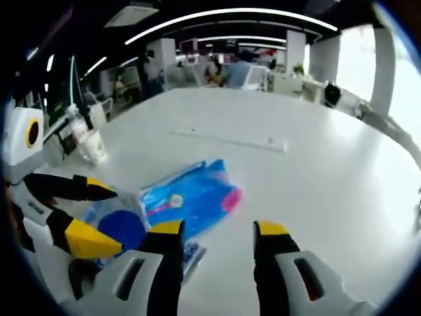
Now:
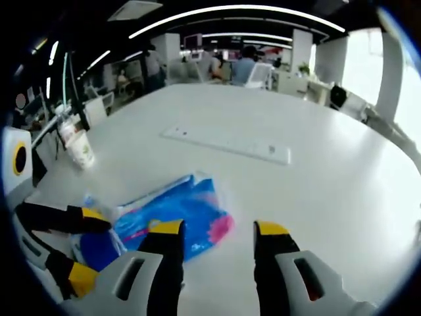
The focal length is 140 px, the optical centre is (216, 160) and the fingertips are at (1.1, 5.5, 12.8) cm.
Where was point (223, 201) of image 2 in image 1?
[233, 178]
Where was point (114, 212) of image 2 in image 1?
[136, 195]
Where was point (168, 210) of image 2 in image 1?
[187, 188]
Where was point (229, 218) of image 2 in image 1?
[238, 191]
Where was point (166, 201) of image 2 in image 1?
[183, 181]
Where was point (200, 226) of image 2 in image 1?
[214, 200]
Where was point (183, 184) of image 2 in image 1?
[196, 168]
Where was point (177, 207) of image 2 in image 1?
[195, 185]
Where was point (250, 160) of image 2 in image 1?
[252, 149]
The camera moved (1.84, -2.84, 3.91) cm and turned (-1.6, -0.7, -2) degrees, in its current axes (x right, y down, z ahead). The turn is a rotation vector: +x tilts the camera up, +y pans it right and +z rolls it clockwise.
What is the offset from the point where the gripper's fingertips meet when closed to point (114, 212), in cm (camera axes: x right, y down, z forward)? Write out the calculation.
In image 1: (136, 195)
Lens distortion: too large to triangulate
Estimated depth ≈ 15.3 cm
Right of the camera ≈ -14.9 cm
Down from the camera ≈ 7.6 cm
From the fingertips = (right, down, depth) - fingertips = (-14.9, 7.6, 15.3) - (1.1, 5.5, 12.8) = (-16.0, 2.1, 2.5) cm
Between the fingers? no
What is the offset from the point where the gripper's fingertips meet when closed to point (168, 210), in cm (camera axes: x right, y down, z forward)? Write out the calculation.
In image 1: (187, 188)
Lens distortion: too large to triangulate
Estimated depth ≈ 14.4 cm
Right of the camera ≈ -5.5 cm
Down from the camera ≈ 5.7 cm
From the fingertips = (right, down, depth) - fingertips = (-5.5, 5.7, 14.4) - (1.1, 5.5, 12.8) = (-6.6, 0.2, 1.6) cm
Between the fingers? no
